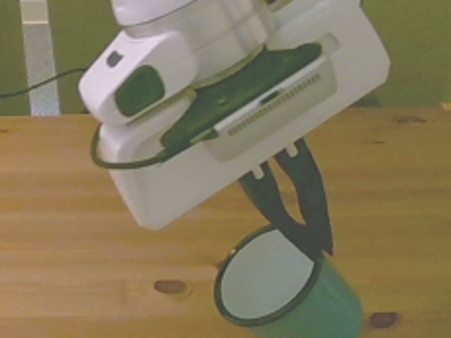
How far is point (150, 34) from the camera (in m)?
0.45
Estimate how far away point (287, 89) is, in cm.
49.6
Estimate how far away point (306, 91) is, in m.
0.50
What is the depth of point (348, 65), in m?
0.50
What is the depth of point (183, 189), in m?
0.50
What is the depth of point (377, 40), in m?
0.50
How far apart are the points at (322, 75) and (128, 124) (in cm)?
13.3
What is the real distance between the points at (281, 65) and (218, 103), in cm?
4.7
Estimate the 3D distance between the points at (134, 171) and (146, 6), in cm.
10.5
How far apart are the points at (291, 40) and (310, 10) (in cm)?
2.2
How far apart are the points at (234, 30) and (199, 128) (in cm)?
7.4
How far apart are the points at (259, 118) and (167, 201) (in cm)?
8.0
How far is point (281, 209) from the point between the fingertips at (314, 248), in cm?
5.4
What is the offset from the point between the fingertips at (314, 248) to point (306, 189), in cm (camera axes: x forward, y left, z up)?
-3.2, 1.3, 4.4
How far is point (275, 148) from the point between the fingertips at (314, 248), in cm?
9.5
